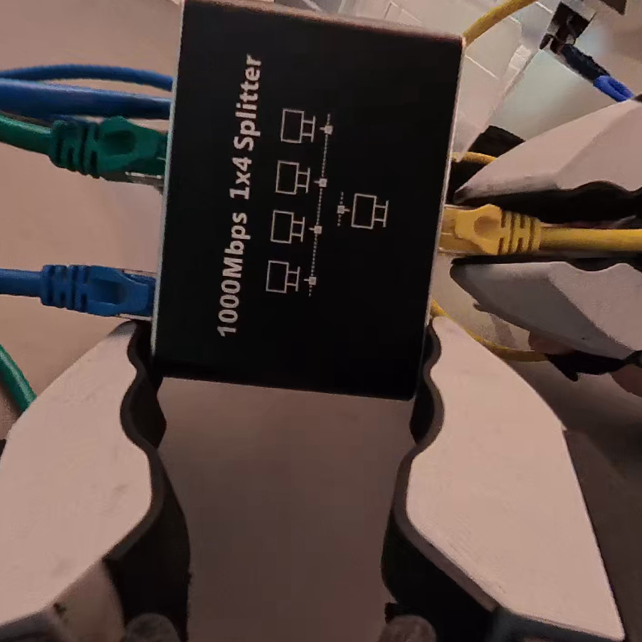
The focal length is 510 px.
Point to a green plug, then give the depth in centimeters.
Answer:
(106, 151), 11.8 centimeters

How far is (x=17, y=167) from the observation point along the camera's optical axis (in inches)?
8.50

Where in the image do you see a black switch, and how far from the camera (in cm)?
(308, 197), 11.3 cm

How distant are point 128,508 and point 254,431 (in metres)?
0.118

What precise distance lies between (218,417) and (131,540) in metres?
0.120

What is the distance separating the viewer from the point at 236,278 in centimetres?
11.2

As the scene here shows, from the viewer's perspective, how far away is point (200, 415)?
184 mm

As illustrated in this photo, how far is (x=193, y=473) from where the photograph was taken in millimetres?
169

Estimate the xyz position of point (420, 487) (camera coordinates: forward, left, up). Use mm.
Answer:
(78, -15, -26)

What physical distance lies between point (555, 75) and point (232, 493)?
25.12 inches

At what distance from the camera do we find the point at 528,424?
3.62 inches

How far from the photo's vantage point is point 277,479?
0.181m

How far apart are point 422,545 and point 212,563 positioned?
0.360 feet

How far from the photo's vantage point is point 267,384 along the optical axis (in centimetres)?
11.3

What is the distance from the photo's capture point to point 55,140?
0.378ft

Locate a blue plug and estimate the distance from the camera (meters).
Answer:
(93, 291), 0.115 meters

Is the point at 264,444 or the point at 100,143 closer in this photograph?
the point at 100,143

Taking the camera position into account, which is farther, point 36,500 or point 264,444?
point 264,444

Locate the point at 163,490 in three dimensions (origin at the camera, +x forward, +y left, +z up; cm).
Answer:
(7.5, 2.5, -2.7)
